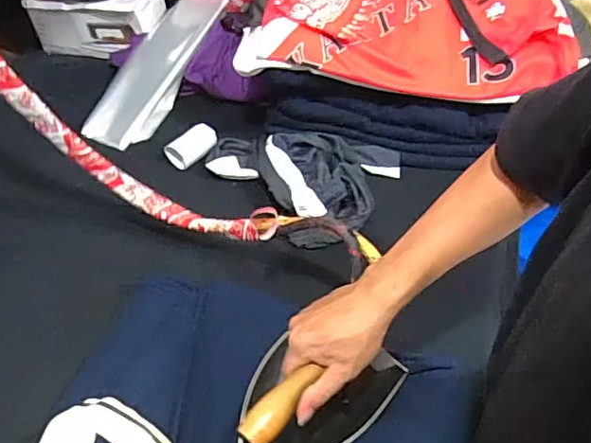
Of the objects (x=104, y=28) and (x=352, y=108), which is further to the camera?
(x=104, y=28)

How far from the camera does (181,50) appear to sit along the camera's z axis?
1.047 meters

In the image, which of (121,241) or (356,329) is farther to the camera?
(121,241)

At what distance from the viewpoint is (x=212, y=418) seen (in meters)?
0.609

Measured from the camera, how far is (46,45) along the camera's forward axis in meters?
1.086

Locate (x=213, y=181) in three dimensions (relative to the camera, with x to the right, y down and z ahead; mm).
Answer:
(-141, -71, 929)

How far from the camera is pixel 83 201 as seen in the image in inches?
33.53

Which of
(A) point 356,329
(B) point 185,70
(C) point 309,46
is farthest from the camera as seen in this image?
(B) point 185,70

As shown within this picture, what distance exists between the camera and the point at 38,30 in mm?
1063

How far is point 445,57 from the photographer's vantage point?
0.823 m

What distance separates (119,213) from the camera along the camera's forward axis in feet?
2.783

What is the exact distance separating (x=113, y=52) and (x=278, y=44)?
463mm

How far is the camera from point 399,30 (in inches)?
32.02

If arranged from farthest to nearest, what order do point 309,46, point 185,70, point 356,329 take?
point 185,70
point 309,46
point 356,329

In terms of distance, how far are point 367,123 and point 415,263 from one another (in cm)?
42.8

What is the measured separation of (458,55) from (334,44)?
0.202 metres

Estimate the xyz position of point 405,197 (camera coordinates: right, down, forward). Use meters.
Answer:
(0.191, -0.042, 0.902)

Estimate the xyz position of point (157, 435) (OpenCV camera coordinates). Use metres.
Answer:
(-0.147, 0.230, 0.581)

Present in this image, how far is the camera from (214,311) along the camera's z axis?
28.17 inches

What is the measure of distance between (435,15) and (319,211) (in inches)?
14.11

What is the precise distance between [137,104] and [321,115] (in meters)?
0.359

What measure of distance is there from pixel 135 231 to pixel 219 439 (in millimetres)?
374
